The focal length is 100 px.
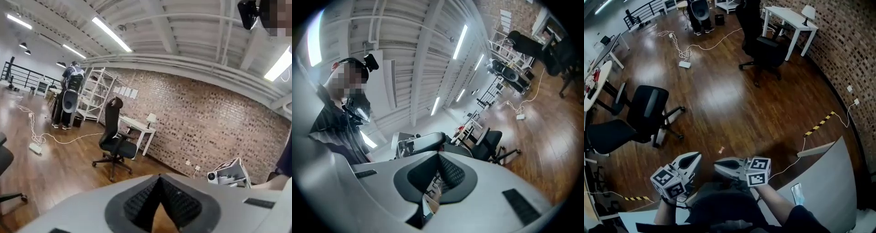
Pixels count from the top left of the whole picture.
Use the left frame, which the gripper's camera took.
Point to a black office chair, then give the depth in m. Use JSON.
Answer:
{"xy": [114, 142], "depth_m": 1.338}

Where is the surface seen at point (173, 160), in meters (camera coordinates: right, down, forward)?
(0.619, 1.024, 2.055)

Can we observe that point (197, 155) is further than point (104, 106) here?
No

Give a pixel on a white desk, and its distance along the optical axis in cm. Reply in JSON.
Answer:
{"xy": [137, 125], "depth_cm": 211.7}

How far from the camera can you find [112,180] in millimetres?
1130

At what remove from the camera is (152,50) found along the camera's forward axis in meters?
2.700

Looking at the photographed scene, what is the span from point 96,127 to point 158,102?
2082 mm

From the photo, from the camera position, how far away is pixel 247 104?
4.768 feet

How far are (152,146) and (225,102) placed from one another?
6.621 ft

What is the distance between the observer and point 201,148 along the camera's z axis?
1.800 meters

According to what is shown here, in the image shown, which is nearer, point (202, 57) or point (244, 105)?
point (244, 105)

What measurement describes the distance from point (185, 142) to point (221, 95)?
137.0cm

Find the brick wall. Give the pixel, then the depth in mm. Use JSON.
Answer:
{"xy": [213, 122], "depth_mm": 1779}

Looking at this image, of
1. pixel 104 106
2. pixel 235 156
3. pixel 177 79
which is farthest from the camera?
pixel 104 106

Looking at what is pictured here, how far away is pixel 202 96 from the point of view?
6.571ft

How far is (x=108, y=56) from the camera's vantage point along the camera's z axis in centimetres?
334.6

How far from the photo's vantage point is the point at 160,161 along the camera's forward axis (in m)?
2.194

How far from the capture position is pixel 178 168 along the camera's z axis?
6.380 ft

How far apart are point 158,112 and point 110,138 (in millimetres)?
1471

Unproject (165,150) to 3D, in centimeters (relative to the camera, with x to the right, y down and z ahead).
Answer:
(47.0, 81.7, 218.2)
